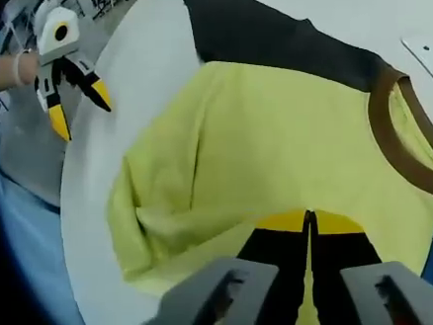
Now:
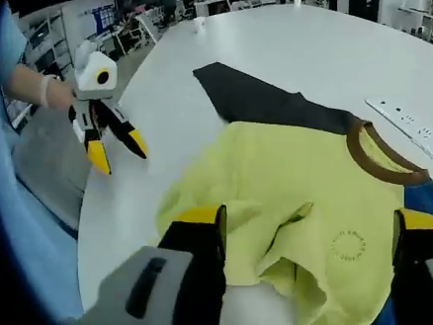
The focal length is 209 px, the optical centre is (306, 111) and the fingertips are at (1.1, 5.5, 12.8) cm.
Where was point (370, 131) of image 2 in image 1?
[406, 93]
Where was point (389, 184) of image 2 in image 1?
[422, 191]
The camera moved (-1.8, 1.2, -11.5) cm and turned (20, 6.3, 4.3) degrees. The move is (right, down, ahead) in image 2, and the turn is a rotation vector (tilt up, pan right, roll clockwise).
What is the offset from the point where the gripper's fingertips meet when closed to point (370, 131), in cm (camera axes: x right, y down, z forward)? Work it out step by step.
Same point in image 1: (406, 93)
Lens distortion: too large to triangulate
Depth ≈ 31.2 cm
Right of the camera ≈ 9.8 cm
Down from the camera ≈ 3.2 cm
Offset = (right, down, depth) - fingertips = (9.8, 3.2, 31.2) - (1.1, 5.5, 12.8) = (8.7, -2.3, 18.4) cm
Would the fingertips close on that exact spot? no
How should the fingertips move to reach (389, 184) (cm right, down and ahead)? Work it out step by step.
Same point in image 1: (422, 191)
Lens distortion: large, but it has little effect on this depth
With the camera's turn undone = (422, 191) rotated by (-20, -6.3, -4.3) degrees = (424, 273)
Parallax in y = 273 - 184 = 89 px
Pixels from centre = 273 - 111 = 162 px
Depth = (focal length · move down - pixels from centre · move ahead) / parallax = (209 · 1.2 - 162 · (-11.5)) / 89 = (250.8 - (-1863)) / 89 = 2113.8 / 89 = 23.8 cm
Right of the camera ≈ 10.3 cm
Down from the camera ≈ 9.2 cm
Offset = (right, down, depth) - fingertips = (10.3, 9.2, 23.8) - (1.1, 5.5, 12.8) = (9.2, 3.7, 11.0) cm
Would the fingertips close on that exact spot? no
